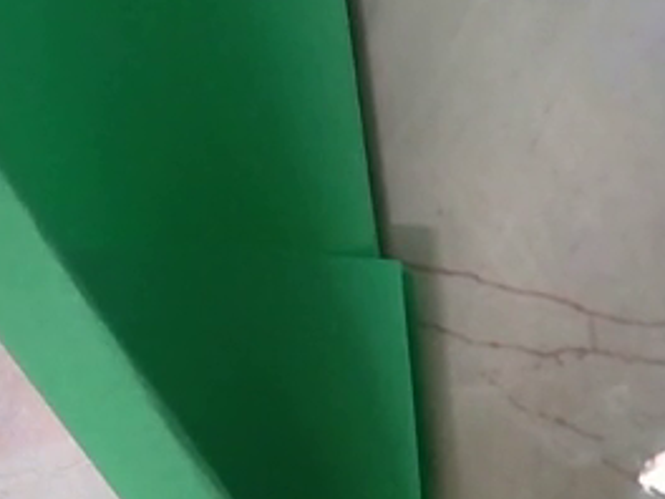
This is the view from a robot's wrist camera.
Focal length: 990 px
what is distance of the point at [449, 172] to the camera
Tell me briefly.
The camera is 7.0 cm from the point at [449, 172].
Could you estimate how far the point at [16, 258] is from the camera? Tell me briefly.
Roughly 9.7 cm.
Determine the distance from the point at [162, 84] to the point at [557, 336]. Tell me briefly.
Somewhere around 4.0 cm.
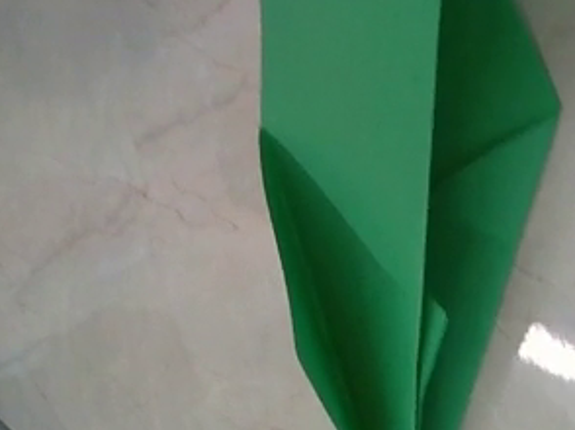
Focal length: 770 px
what is distance of the point at [14, 251] to the camera
Tell me briefly.
The camera is 37.0 cm from the point at [14, 251].
Could you estimate how far the point at [478, 20] is from the camera? Tell me briefly.
Roughly 17.5 cm.
Determine the distance from the point at [96, 49] to the point at [243, 270]. Tell me briefly.
Somewhere around 10.9 cm.
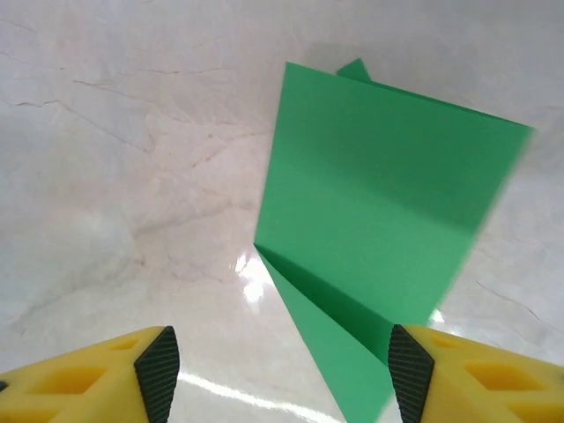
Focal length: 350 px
what is distance of the point at [28, 243] to the camera
Tell me briefly.
The camera is 22.4 cm from the point at [28, 243].
Could you estimate how far the point at [208, 389] is from the camera? Tell me briefly.
Roughly 22.3 cm.
Determine the distance from the point at [129, 25] to the point at [28, 243]. Tell me briefly.
Somewhere around 15.3 cm.
